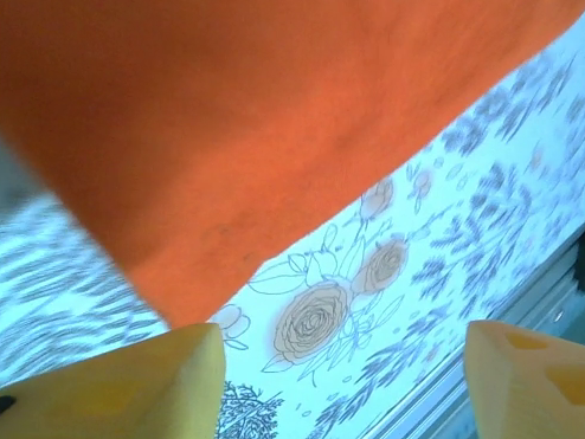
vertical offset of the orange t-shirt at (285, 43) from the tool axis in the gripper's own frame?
5.0 cm up.
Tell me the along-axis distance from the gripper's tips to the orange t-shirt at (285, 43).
5.1 cm.
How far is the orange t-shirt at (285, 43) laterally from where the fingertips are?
1.5 cm to the left.
